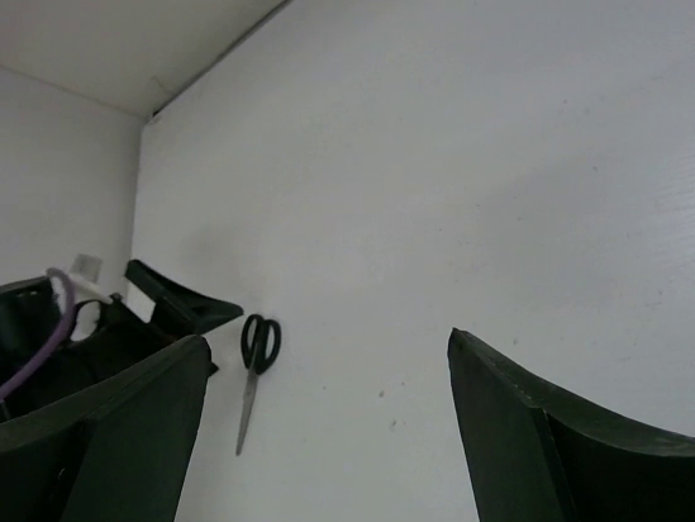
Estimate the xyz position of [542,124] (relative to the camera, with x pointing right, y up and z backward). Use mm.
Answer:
(145, 101, -375)

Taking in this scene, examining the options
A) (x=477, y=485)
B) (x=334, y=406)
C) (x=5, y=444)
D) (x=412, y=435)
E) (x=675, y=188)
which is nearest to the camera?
(x=5, y=444)

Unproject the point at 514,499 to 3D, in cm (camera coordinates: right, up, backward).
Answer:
(3.1, -4.5, -9.2)

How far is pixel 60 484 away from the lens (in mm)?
72

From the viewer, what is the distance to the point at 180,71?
820 millimetres

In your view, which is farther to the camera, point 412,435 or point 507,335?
point 412,435

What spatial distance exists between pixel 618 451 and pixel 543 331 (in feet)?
0.99

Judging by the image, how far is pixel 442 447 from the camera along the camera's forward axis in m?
0.38

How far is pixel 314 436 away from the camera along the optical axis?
18.56 inches

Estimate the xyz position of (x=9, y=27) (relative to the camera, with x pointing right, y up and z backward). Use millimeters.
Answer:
(-484, 334, -717)

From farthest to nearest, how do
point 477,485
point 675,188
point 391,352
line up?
point 391,352 → point 675,188 → point 477,485

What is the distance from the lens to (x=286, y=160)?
58.4cm

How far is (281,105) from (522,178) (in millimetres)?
341

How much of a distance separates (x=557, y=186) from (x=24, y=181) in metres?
0.78

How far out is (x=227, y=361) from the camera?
0.59 metres

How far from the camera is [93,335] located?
42.9cm

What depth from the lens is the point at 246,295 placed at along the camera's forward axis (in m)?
0.59

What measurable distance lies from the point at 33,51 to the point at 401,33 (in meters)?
0.60

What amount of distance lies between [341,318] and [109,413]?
391mm

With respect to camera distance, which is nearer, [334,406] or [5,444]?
[5,444]

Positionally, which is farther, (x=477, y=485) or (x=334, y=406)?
(x=334, y=406)

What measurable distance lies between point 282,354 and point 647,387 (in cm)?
33.8

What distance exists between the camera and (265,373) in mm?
538
